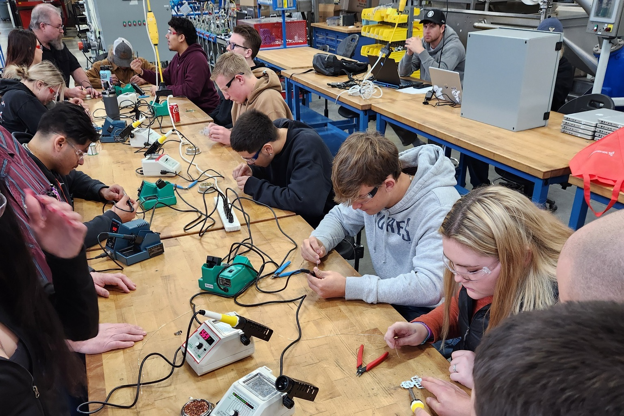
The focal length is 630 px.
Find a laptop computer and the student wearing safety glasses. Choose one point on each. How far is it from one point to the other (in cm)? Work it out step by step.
Laptop computer: pixel (388, 73), depth ≈ 404.1 cm
Student wearing safety glasses: pixel (387, 222), depth ≈ 237.4 cm
Gap in the image plane ≈ 93.4 cm
Depth gap = 404.1 - 237.4 = 166.7 cm
Total distance = sqrt(gap in the image plane^2 + depth gap^2) = sqrt(93.4^2 + 166.7^2) = 191.1 cm
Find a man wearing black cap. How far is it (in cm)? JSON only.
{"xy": [430, 55], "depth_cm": 460.3}
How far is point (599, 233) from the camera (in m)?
1.438
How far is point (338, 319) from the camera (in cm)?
206.0
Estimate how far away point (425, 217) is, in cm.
224.1
